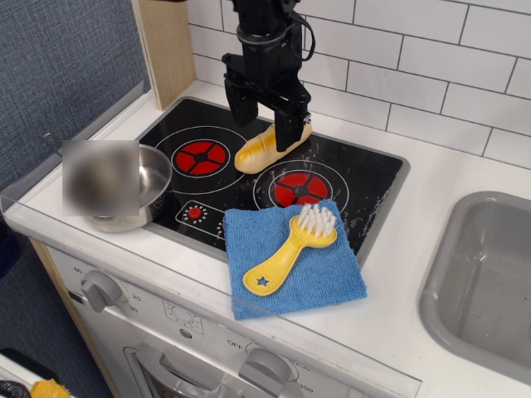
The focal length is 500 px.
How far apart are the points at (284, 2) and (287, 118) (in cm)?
9.2
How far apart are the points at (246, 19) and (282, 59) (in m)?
0.05
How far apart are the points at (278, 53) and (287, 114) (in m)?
0.05
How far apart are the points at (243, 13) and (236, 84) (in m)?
0.08
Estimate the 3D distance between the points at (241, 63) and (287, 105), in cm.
6.5
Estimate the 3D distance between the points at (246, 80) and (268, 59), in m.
0.06
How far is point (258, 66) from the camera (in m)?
0.42
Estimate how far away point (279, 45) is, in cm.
41.3
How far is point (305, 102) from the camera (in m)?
0.43
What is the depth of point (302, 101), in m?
0.41
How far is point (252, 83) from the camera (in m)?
0.43
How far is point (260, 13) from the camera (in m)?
0.39
